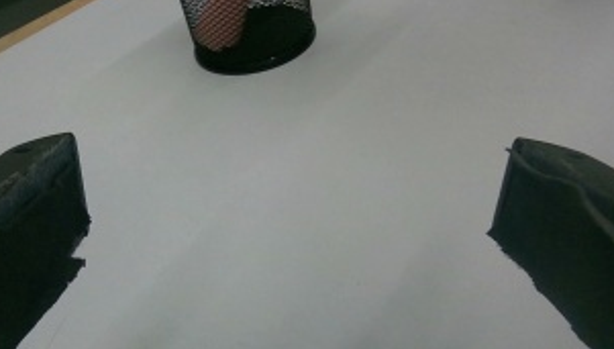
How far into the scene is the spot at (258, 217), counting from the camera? ~0.182m
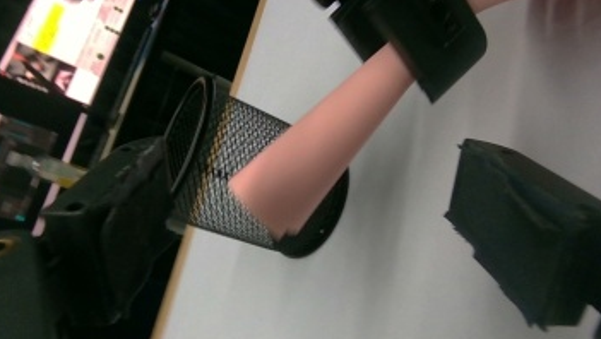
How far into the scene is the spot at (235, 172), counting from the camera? ~0.189m
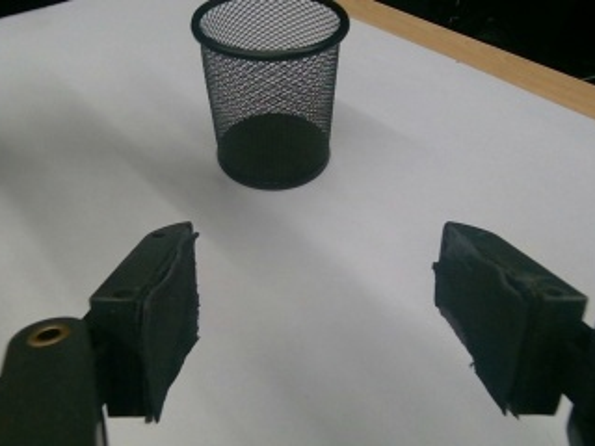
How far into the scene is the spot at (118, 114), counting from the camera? ~0.331m
